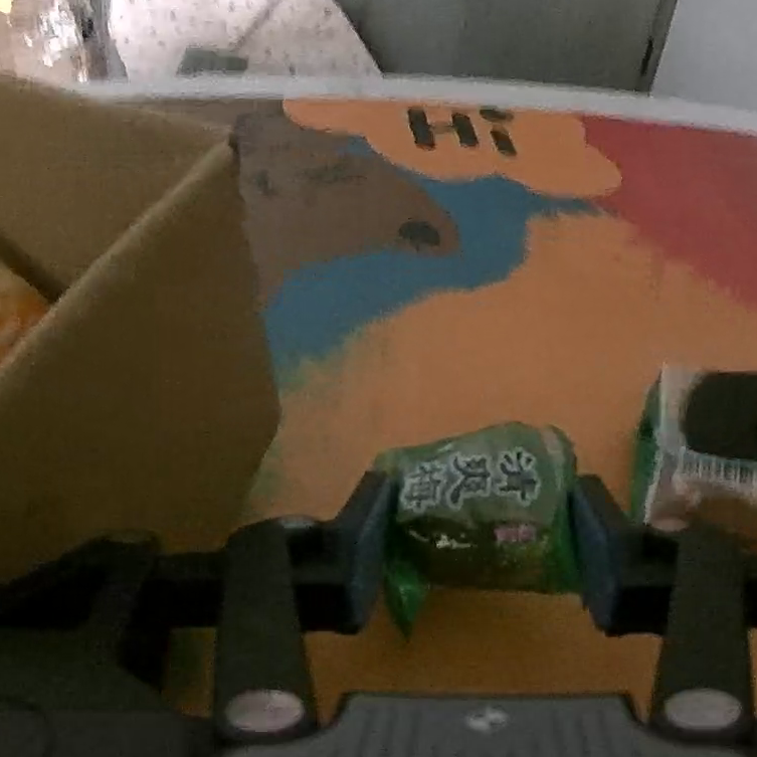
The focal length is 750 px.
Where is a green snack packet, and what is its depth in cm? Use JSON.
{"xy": [479, 520], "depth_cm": 13.2}
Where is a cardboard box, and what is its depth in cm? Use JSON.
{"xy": [132, 411], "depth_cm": 11.1}
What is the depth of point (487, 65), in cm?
189.7
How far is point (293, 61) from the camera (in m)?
0.813
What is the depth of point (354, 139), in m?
0.337
